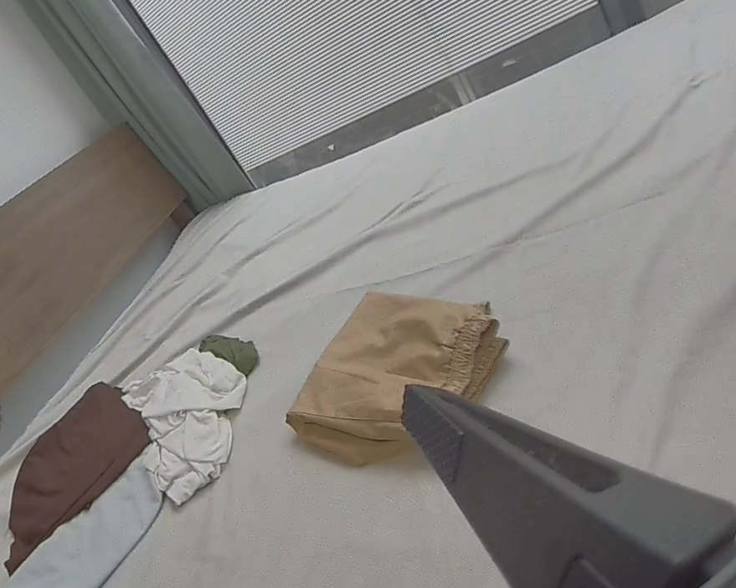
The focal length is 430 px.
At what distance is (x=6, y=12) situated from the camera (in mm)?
941

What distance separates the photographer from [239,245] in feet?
3.903

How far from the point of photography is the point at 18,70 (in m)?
0.999

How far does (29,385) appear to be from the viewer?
0.931 m

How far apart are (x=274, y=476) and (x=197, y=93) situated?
4.504 ft

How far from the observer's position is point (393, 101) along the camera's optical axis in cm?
135.5

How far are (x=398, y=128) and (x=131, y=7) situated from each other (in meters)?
1.076

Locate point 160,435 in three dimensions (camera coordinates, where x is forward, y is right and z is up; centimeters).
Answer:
(65.7, -31.5, -24.5)

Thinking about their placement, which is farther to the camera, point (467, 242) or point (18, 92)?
point (18, 92)

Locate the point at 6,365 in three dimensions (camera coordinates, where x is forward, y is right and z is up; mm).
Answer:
(859, -873, -240)

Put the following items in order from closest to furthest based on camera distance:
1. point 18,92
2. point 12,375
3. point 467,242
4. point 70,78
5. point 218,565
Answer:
point 218,565 → point 467,242 → point 12,375 → point 18,92 → point 70,78

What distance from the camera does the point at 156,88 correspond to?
1.234 m

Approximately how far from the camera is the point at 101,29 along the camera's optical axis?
1069mm

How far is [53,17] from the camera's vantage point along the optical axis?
3.397ft

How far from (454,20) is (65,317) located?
56.74 inches

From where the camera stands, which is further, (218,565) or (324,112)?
(324,112)

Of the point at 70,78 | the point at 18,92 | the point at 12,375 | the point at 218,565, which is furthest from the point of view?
the point at 70,78

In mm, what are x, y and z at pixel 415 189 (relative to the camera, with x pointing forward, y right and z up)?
(980, 111, 225)

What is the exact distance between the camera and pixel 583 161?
0.756 meters

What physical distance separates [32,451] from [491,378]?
777 mm

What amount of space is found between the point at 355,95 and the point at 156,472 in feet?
3.999

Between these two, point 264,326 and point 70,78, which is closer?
point 264,326

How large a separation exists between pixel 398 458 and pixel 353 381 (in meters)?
0.113
